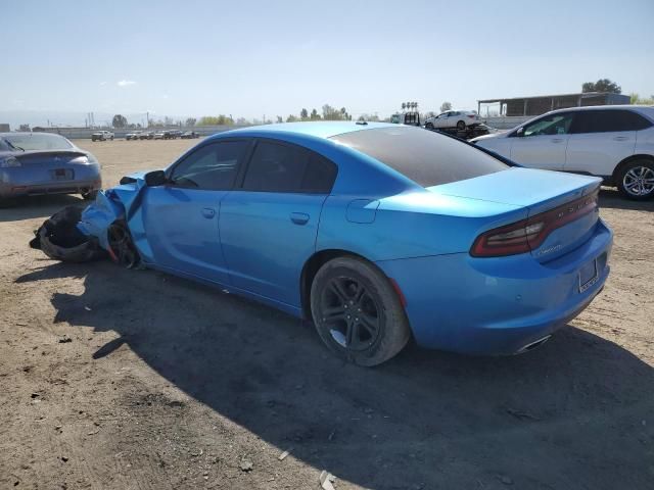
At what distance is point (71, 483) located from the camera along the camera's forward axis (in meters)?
2.30

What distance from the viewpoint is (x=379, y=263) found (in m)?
2.84

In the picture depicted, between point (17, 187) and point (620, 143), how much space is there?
10.3 meters

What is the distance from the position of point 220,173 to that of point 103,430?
2123 millimetres

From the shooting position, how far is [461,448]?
2.43 m

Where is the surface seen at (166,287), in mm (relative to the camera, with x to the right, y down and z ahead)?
(-1575, 415, 4785)

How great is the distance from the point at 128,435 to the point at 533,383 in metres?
2.35

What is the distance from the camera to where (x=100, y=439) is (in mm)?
2584

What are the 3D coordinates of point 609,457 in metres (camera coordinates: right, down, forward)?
(1.34, 1.01, 2.33)

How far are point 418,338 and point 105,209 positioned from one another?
3.88 m

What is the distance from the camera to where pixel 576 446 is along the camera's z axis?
7.93 feet

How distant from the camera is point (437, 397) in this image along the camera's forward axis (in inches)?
113

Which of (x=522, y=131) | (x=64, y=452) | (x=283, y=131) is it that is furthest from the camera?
(x=522, y=131)

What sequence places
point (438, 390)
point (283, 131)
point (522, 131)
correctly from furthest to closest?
1. point (522, 131)
2. point (283, 131)
3. point (438, 390)

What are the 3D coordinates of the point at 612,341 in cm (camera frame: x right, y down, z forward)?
(200, 68, 342)

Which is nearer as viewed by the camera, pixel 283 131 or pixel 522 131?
pixel 283 131

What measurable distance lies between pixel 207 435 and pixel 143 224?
2.69 m

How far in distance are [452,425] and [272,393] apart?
1.06 m

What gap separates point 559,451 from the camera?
238 cm

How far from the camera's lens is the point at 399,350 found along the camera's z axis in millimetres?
3006

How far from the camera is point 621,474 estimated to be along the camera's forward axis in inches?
87.1

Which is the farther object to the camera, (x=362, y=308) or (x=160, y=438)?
(x=362, y=308)

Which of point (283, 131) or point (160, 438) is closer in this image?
point (160, 438)
